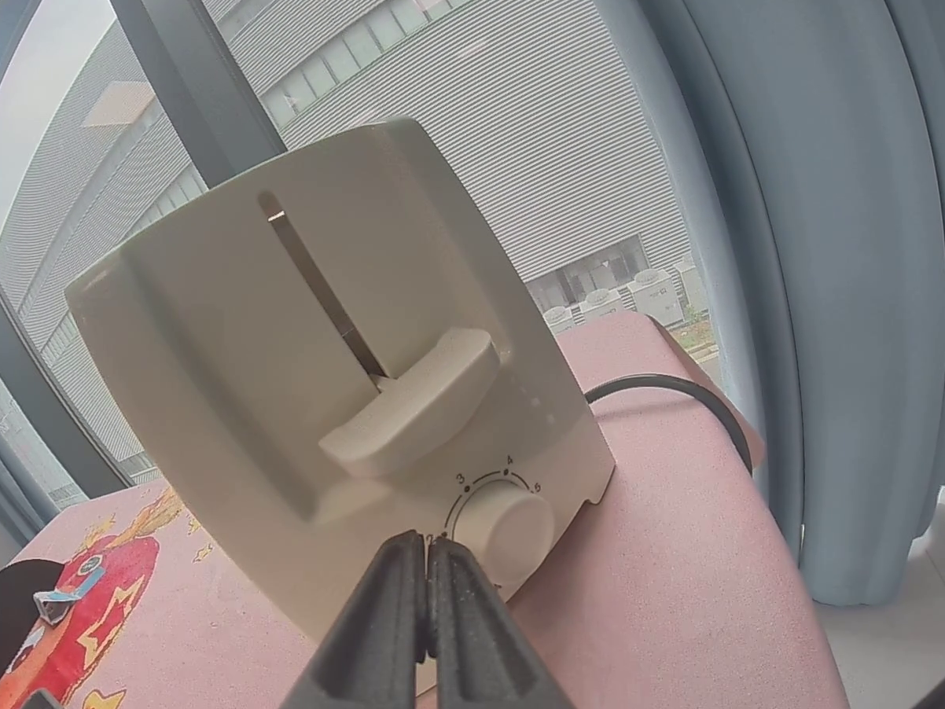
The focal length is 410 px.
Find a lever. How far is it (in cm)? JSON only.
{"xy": [414, 421], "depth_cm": 8.8}
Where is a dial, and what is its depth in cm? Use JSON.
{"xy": [500, 532], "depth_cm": 10.3}
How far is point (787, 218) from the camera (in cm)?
30.5
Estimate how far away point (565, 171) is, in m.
0.560
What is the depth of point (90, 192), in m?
0.812
